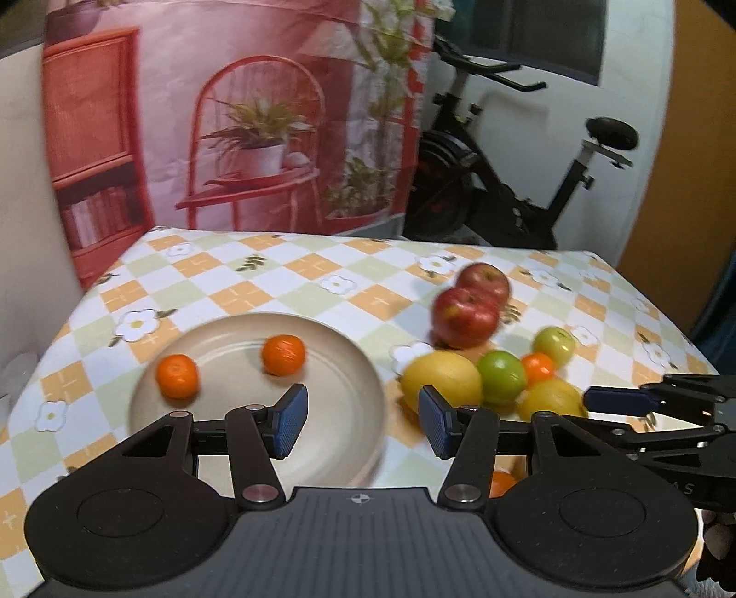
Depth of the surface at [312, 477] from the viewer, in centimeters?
20.7 cm

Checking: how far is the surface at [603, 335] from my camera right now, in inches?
14.7 in

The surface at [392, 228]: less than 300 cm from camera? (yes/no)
yes

